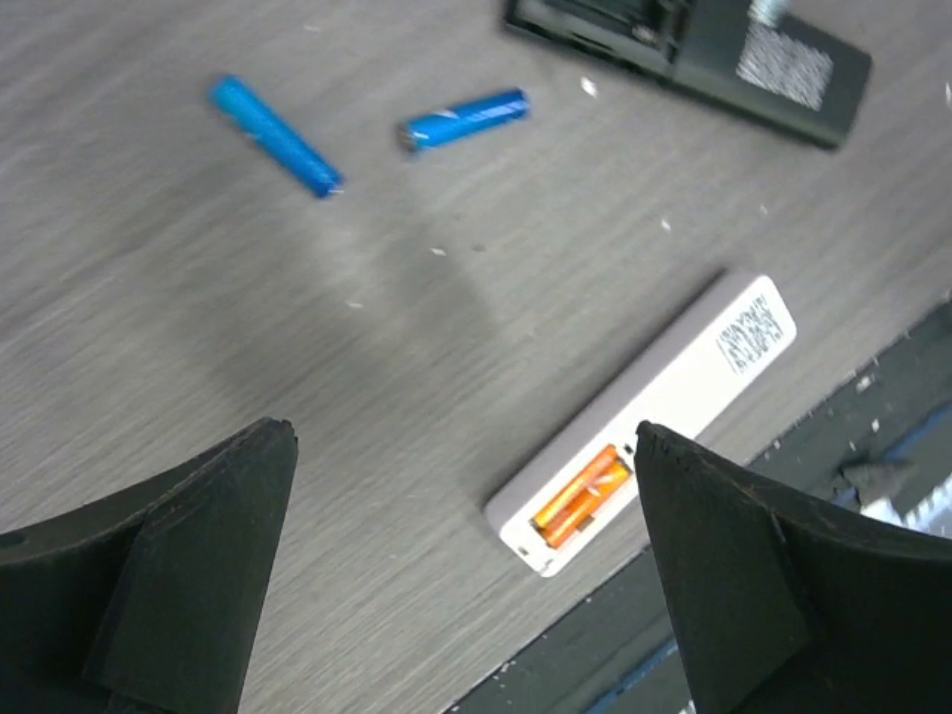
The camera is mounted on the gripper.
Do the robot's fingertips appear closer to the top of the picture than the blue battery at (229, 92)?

no

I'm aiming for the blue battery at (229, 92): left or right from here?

left

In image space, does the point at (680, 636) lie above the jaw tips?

no

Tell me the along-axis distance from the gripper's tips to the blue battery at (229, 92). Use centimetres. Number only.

8.4

